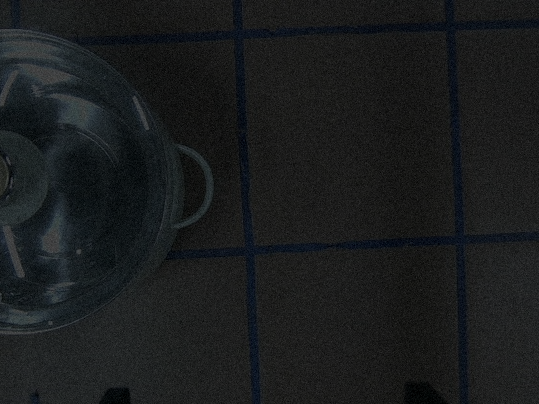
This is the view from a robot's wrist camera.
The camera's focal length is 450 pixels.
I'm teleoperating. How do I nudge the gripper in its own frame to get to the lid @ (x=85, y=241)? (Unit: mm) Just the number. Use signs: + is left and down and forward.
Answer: 153, -18, 276
